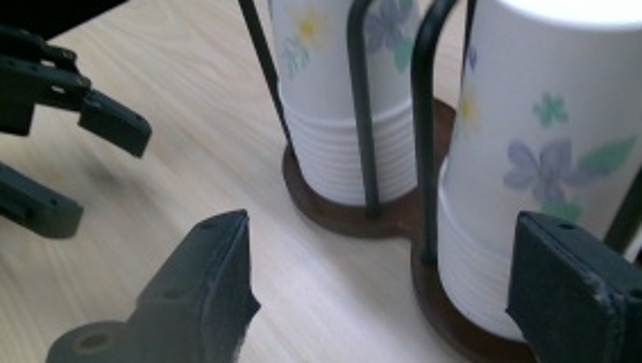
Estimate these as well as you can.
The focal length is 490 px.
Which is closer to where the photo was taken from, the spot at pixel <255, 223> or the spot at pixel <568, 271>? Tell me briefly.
The spot at pixel <568, 271> is nearer.

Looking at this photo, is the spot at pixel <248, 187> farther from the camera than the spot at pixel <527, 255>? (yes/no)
yes

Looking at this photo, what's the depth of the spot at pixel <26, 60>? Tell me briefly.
I'd estimate 10.7 inches.

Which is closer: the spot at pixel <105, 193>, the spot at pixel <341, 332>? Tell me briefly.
The spot at pixel <341, 332> sits closer.

